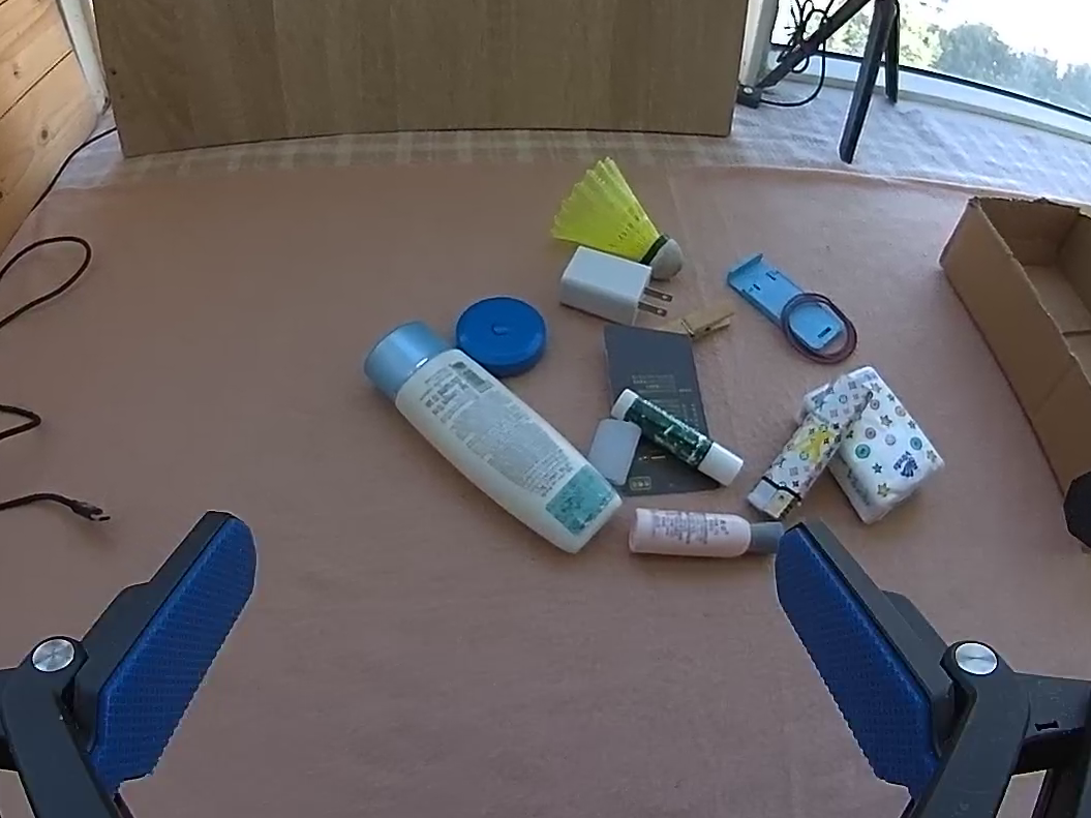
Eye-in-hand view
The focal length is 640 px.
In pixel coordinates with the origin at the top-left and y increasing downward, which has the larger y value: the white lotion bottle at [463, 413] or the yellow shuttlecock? the white lotion bottle
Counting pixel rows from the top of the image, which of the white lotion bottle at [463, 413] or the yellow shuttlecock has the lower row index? the yellow shuttlecock
